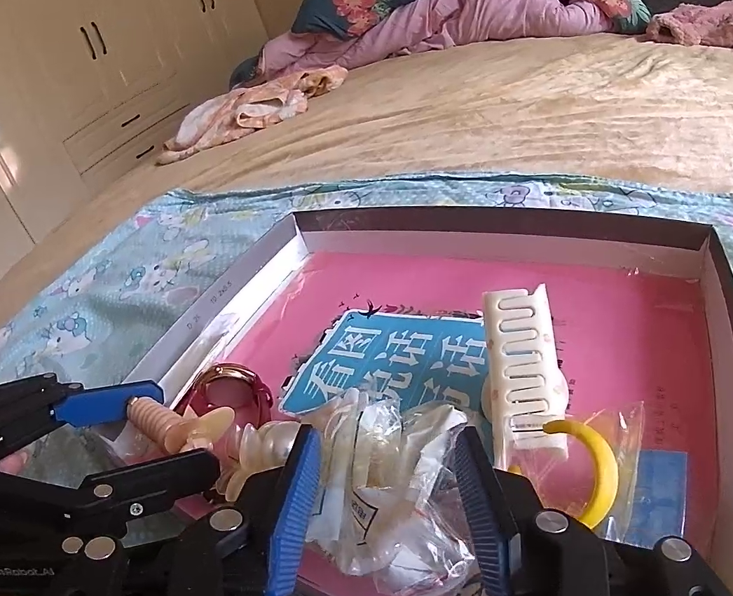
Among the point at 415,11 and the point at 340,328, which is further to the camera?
the point at 415,11

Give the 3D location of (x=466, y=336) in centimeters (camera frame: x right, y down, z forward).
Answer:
(5.2, 2.0, 22.1)

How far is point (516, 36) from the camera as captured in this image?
1107mm

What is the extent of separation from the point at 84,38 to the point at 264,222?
85.56 inches

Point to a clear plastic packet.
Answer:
[392, 475]

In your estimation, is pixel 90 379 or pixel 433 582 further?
pixel 90 379

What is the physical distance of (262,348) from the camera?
0.879 feet

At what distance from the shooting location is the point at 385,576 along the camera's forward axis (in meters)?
0.11

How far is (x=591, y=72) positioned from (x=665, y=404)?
28.04 inches

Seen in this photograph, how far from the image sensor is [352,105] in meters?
0.80

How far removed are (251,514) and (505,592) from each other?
2.11 inches

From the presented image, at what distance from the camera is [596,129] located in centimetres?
41.1

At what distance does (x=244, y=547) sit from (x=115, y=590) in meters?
0.03

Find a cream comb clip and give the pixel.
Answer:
[519,362]

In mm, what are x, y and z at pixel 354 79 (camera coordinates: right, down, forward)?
(-40, -612, 1097)

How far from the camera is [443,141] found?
1.545ft

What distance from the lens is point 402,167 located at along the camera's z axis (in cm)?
44.2

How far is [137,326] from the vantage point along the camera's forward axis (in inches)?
13.92

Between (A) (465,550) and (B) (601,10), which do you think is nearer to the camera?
(A) (465,550)
